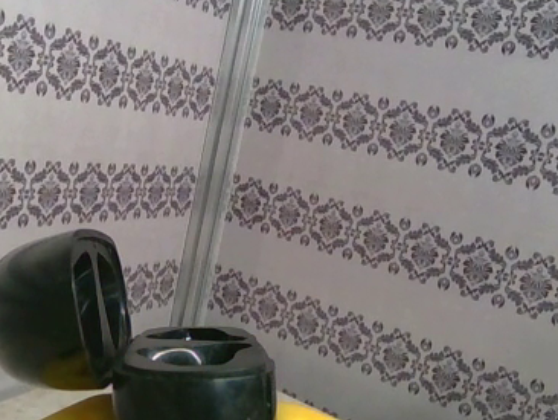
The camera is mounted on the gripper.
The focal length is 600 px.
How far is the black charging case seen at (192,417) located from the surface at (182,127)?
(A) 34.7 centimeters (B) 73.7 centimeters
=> B
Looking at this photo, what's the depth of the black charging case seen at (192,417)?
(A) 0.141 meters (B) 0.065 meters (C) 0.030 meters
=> B
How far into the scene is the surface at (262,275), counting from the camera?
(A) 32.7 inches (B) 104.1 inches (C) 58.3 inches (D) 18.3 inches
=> A
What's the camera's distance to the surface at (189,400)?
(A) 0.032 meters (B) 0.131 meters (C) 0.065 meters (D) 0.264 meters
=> C
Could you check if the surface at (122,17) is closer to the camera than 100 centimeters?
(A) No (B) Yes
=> B
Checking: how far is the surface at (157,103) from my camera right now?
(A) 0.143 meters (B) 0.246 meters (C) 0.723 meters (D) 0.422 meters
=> C
